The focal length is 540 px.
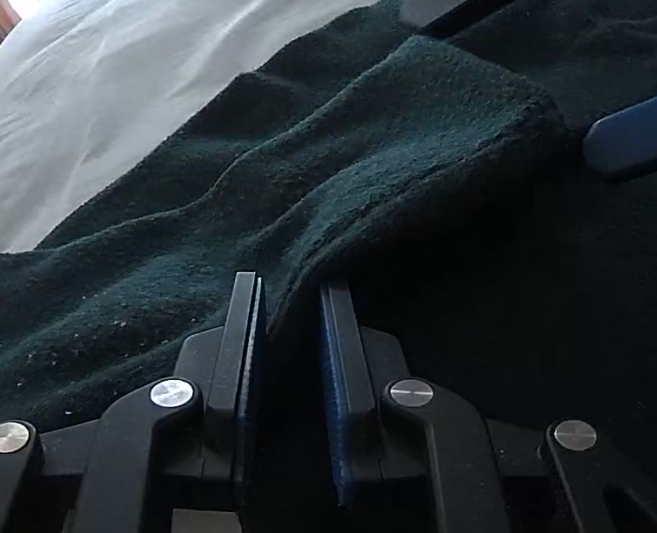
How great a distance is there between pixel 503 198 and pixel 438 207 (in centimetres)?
2.2

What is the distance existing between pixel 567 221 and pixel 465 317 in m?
0.04

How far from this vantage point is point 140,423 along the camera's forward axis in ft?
0.24

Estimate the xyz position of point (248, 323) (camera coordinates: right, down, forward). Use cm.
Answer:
(-1.5, 1.1, 10.1)

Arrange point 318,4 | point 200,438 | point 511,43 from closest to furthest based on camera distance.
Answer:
point 200,438 < point 511,43 < point 318,4

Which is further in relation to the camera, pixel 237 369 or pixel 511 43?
pixel 511 43

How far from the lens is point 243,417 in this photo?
0.259 feet

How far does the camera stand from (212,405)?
0.08m

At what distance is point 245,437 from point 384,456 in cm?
2.1

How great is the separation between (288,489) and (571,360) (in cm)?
7.5

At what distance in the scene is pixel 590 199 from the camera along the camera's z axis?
0.468ft

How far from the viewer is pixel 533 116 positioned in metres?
0.14

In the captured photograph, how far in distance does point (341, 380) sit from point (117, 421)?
36 mm

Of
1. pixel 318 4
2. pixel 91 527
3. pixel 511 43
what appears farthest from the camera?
pixel 318 4

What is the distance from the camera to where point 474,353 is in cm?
13.1

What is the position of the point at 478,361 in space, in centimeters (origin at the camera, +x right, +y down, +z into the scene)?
(3.7, 2.5, 13.0)

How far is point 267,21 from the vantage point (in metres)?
0.37

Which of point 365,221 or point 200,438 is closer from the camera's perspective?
point 200,438

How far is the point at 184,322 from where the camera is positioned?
14.7 cm

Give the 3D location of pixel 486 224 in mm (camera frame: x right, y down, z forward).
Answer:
(43, -10, 143)

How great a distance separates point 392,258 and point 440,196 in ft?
0.06

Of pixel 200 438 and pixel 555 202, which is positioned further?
pixel 555 202

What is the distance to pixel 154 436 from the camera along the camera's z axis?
71 mm
